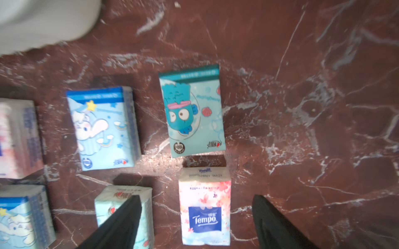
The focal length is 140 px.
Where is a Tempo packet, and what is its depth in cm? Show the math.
Position in the image: (204, 215)
Edges: (180, 205), (230, 205)
Apparent size = 230 - 180 = 50 px
True size ≈ 5.1 cm
Depth = focal length × true size / apparent size = 140 × 5.1 / 50 = 14.3 cm
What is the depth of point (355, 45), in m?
0.134
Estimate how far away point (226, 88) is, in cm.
14.6
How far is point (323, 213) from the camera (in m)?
0.170
